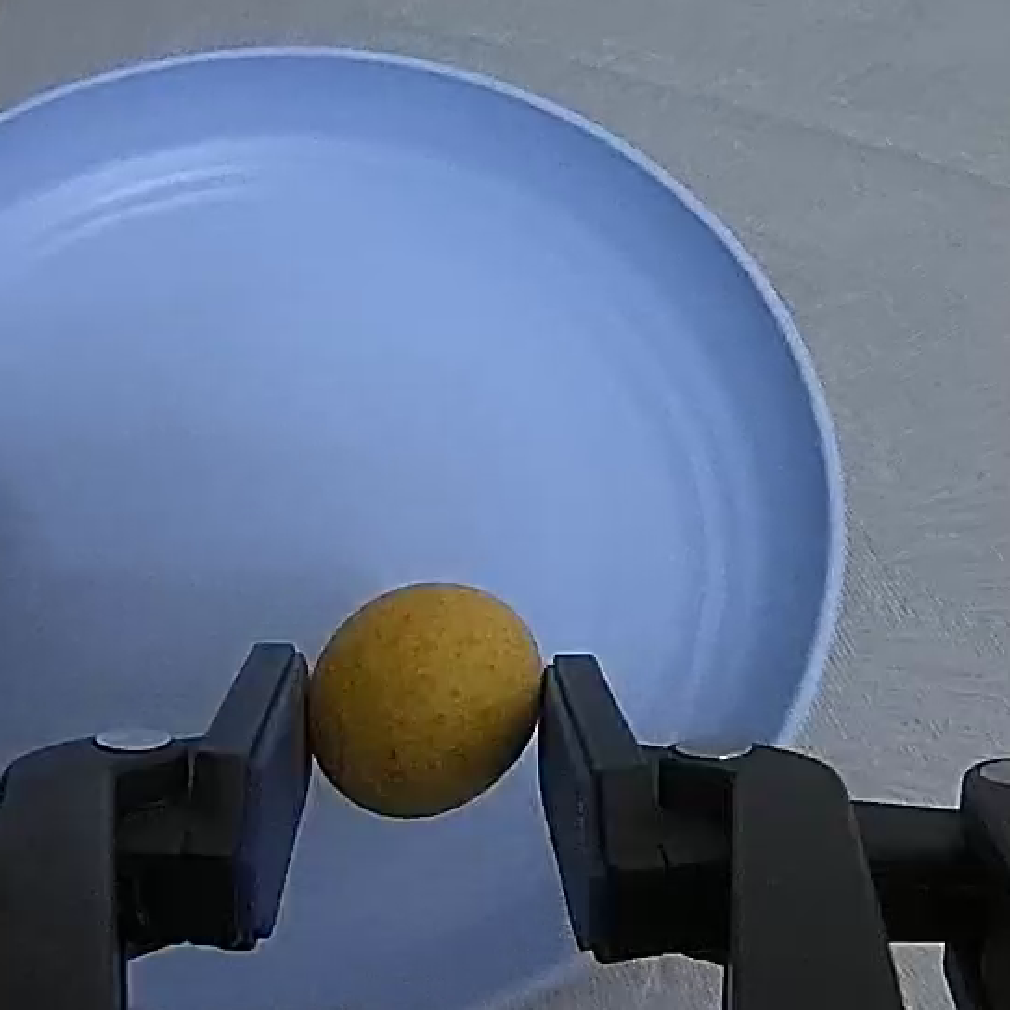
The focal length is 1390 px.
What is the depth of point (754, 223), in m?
0.294
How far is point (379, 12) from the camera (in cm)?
33.3
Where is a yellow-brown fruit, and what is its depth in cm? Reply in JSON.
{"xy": [424, 699], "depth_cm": 13.4}
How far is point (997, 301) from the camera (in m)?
0.280
